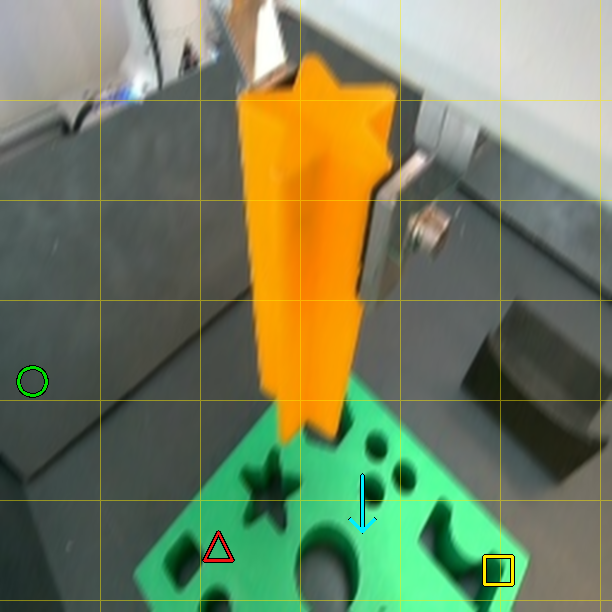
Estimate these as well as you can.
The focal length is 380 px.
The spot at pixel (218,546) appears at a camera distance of 12.1 inches.
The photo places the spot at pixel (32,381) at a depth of 14.7 inches.
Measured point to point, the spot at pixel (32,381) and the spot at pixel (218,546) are 9.1 inches apart.
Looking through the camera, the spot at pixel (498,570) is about 12.1 inches away.
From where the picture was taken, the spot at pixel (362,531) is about 12.3 inches away.
